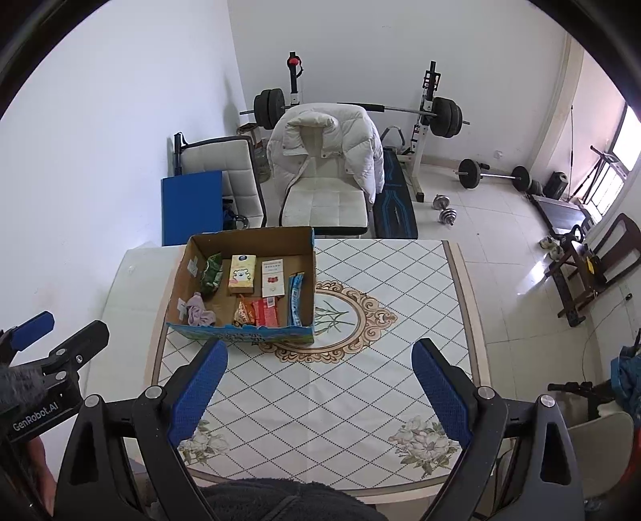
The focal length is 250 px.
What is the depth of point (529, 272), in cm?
140.0
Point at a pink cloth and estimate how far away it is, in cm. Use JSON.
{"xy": [198, 313], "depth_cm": 54.0}
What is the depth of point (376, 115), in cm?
173.7
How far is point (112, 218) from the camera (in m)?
0.645
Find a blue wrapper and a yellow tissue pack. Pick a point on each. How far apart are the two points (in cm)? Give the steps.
Blue wrapper: at (296, 299), depth ≈ 57.0 cm
Yellow tissue pack: at (242, 275), depth ≈ 59.2 cm
Gap in the image plane ≈ 14.7 cm
Depth gap = 59.2 − 57.0 = 2.2 cm
Straight-line distance = √(gap in the image plane² + depth gap²) = √(14.7² + 2.2²) = 14.9 cm
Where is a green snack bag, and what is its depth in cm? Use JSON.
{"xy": [212, 273], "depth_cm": 59.4}
